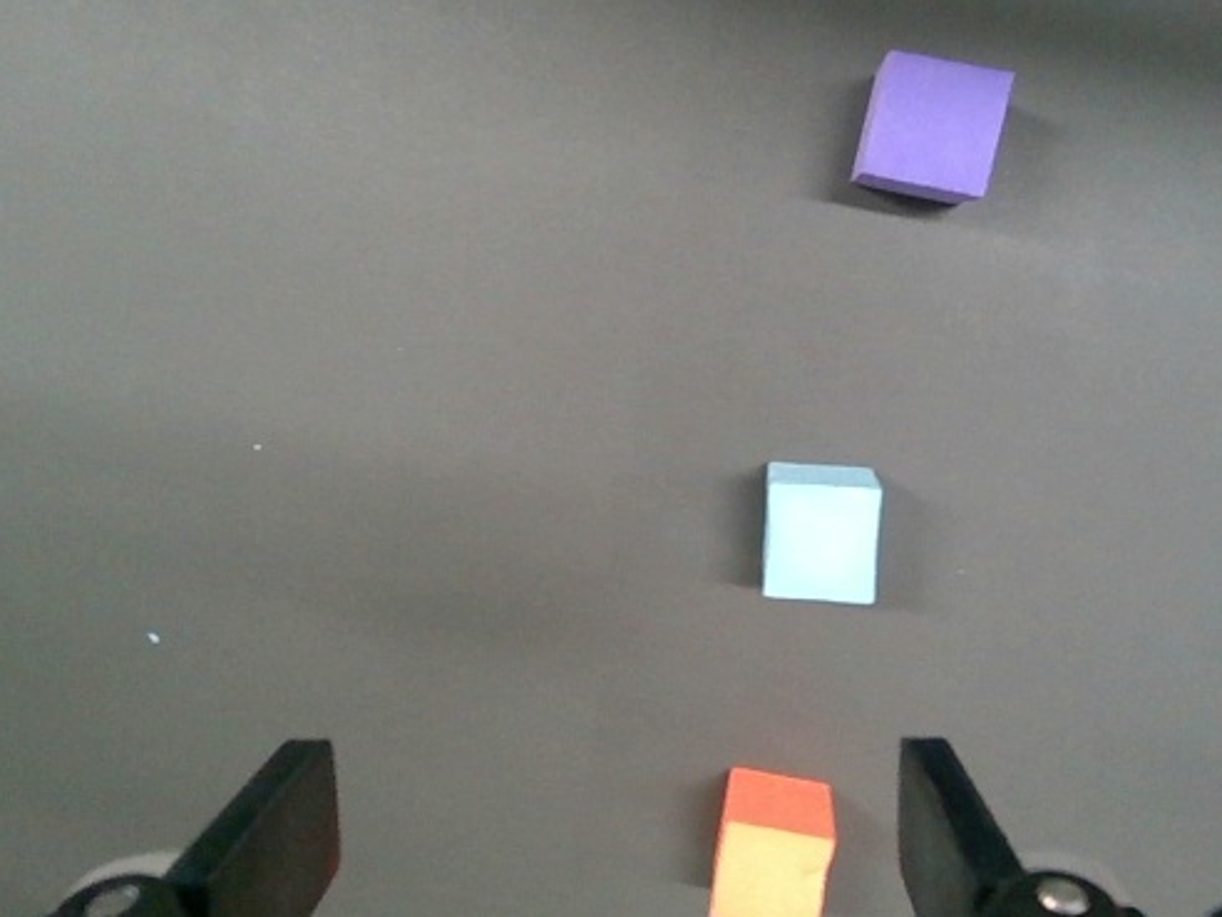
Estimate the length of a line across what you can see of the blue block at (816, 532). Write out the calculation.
Physical size ~ 5.9 cm
Edges: (765, 530), (879, 536)
Apparent size = sqrt((879 - 765)**2 + (536 - 530)**2) = 114 px
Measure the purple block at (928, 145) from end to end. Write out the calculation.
Physical size ~ 6.5 cm
Edges: (919, 194), (946, 60)
Apparent size = sqrt((946 - 919)**2 + (194 - 60)**2) = 137 px
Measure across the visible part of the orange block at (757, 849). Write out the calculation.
Physical size ~ 6.2 cm
Edges: (717, 843), (827, 862)
Apparent size = sqrt((827 - 717)**2 + (862 - 843)**2) = 112 px
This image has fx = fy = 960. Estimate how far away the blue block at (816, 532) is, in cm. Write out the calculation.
Depth = focal length * physical size / apparent size = 960 * 5.9 / 114 = 49.7 cm
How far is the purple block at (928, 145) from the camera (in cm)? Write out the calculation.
Depth = focal length * physical size / apparent size = 960 * 6.5 / 137 = 45.5 cm
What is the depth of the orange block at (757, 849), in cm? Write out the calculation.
Depth = focal length * physical size / apparent size = 960 * 6.2 / 112 = 53.1 cm
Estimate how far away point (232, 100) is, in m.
0.554
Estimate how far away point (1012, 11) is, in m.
0.507
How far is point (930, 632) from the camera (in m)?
0.564
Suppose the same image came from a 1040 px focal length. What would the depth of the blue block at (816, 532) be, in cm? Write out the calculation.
Depth = focal length * physical size / apparent size = 1040 * 5.9 / 114 = 53.8 cm
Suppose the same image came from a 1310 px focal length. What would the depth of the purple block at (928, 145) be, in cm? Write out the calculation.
Depth = focal length * physical size / apparent size = 1310 * 6.5 / 137 = 62.2 cm
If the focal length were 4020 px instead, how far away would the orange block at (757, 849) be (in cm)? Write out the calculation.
Depth = focal length * physical size / apparent size = 4020 * 6.2 / 112 = 222.5 cm
